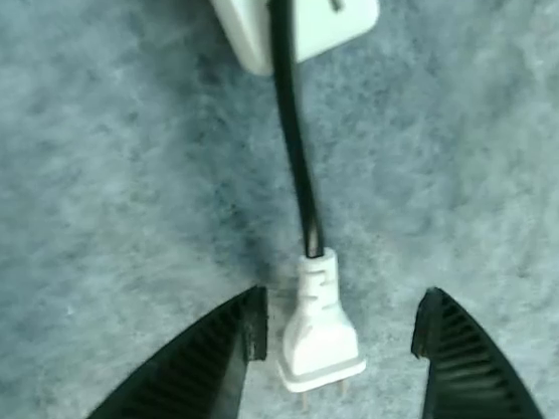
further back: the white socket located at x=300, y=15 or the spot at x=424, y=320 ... the spot at x=424, y=320
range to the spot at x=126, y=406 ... 8.2 cm
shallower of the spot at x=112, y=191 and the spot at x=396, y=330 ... the spot at x=112, y=191
